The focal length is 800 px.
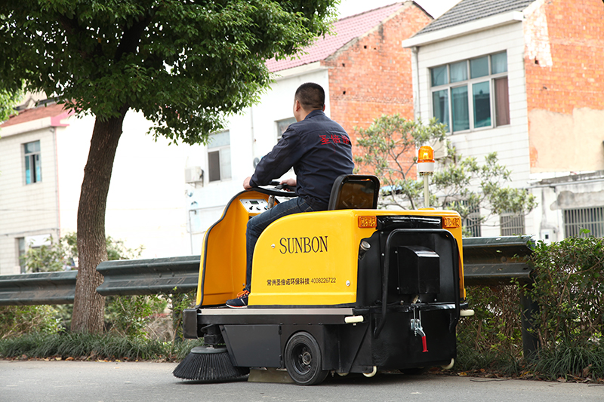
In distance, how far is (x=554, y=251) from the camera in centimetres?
601

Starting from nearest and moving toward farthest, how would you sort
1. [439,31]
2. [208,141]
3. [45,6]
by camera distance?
[45,6], [208,141], [439,31]

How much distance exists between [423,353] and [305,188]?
147 centimetres

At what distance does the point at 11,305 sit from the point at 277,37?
489cm

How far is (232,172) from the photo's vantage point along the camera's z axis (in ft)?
97.3

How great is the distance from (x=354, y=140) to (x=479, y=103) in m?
5.44

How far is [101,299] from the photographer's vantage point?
980 cm

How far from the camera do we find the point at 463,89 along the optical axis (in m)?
22.6

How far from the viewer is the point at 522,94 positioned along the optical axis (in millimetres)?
21359

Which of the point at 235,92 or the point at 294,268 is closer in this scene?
the point at 294,268

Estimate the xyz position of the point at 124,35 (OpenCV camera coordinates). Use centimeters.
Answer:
(-220, -205, 992)

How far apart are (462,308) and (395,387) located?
0.82m

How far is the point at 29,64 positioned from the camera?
31.8ft

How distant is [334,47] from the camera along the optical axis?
27359mm

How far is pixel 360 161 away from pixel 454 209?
103 inches

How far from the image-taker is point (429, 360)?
224 inches

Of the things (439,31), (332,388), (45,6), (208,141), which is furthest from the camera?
(439,31)

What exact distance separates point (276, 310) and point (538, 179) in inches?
659

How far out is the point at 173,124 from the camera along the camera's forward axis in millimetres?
10688

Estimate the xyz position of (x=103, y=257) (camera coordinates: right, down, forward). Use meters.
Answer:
(-2.50, 0.72, 10.12)

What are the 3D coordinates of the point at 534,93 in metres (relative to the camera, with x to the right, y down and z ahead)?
(6.23, -2.88, 21.52)

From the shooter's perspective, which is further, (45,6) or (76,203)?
(76,203)

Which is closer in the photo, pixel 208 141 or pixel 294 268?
pixel 294 268
